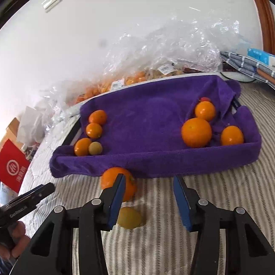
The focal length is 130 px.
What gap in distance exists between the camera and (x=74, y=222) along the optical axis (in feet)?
0.202

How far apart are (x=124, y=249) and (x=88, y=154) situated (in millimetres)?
163

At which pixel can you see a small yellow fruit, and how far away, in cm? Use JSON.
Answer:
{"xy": [131, 218], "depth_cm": 11.6}

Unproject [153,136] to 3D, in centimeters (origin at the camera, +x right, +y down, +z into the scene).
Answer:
(2.5, -0.1, 20.5)

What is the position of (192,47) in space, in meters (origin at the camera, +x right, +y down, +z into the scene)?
(0.143, -0.252, 0.274)

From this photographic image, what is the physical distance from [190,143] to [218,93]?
13.8cm

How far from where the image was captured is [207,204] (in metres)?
0.066

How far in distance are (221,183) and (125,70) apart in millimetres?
412

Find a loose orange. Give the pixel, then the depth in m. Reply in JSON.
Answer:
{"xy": [109, 180], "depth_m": 0.137}

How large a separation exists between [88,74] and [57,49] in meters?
0.198

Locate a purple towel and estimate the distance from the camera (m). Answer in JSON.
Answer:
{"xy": [146, 118], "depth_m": 0.243}

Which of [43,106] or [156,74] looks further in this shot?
[43,106]

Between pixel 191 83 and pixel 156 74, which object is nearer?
pixel 191 83

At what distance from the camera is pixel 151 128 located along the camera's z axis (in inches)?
8.66

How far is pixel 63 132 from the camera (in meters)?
0.364

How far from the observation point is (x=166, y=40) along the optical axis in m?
0.313

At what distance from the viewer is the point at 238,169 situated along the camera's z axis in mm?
121

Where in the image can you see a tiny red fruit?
(204,99)

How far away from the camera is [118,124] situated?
262 millimetres

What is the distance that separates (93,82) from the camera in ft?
1.524

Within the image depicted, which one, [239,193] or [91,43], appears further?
[91,43]

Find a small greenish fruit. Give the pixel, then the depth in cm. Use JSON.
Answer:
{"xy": [95, 148], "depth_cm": 21.1}
